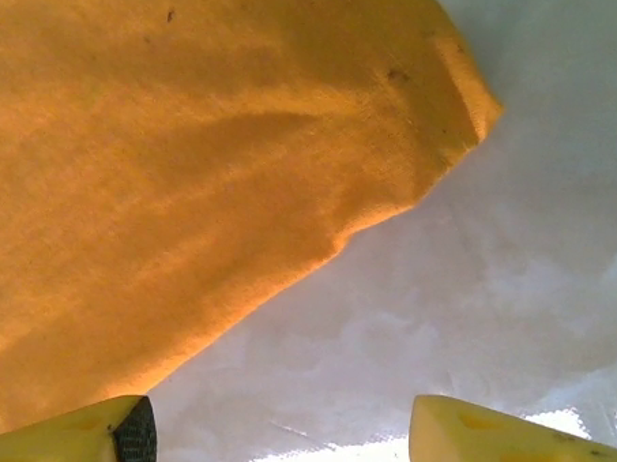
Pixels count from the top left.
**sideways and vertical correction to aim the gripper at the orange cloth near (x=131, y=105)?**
43 millimeters left, 34 millimeters up.

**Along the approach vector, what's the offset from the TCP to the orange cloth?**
87 millimeters.

